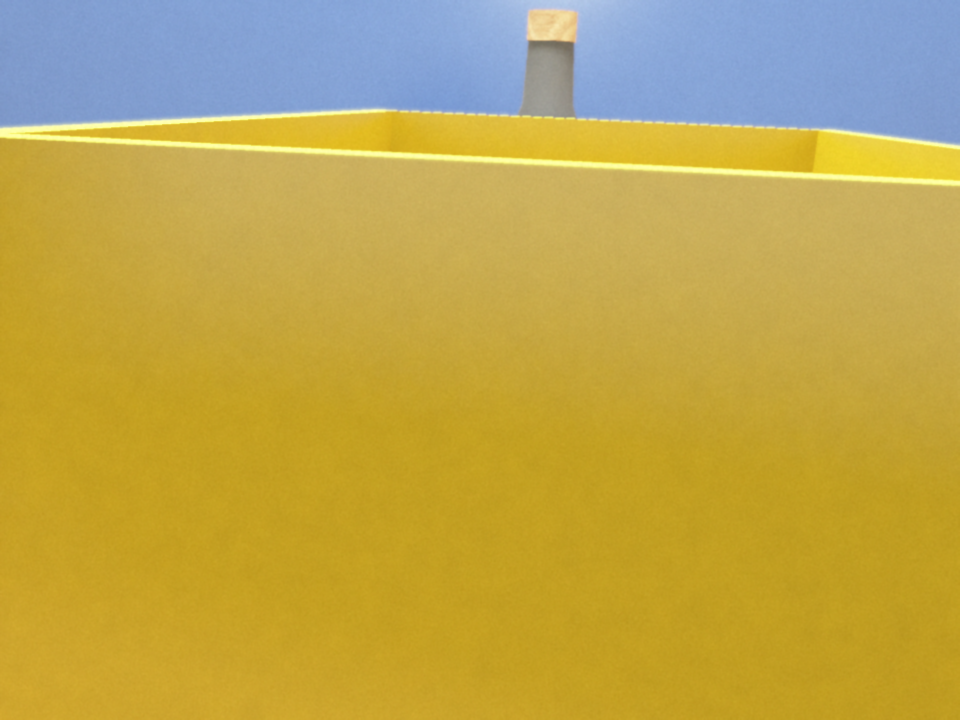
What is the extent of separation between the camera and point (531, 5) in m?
3.638

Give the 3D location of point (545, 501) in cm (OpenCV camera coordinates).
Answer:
(1.3, 2.7, 17.3)

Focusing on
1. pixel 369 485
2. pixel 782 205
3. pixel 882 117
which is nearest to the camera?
pixel 782 205

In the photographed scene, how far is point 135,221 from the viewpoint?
0.167m

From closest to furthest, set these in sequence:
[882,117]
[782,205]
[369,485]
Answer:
[782,205] < [369,485] < [882,117]

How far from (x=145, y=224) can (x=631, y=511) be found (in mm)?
106

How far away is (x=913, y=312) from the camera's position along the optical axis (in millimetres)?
155

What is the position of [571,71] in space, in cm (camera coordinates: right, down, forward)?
(5.6, -17.6, 54.7)

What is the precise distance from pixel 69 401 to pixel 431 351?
0.074 meters

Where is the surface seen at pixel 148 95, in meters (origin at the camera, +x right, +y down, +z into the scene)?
(-1.428, -1.140, 3.866)

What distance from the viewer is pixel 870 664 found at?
0.175 m

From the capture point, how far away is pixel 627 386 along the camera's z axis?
16.5cm

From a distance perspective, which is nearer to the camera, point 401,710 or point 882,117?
point 401,710

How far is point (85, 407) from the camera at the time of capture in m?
0.179

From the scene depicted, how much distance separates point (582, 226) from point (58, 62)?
4316 mm

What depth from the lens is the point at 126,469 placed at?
182 millimetres

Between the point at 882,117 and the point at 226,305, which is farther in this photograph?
the point at 882,117

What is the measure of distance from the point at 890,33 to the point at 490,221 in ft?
13.041

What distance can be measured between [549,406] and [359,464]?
39 millimetres

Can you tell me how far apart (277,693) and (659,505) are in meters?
0.092

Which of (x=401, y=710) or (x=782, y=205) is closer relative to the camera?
(x=782, y=205)

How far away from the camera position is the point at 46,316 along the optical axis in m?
0.174

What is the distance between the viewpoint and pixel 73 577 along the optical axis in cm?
19.1
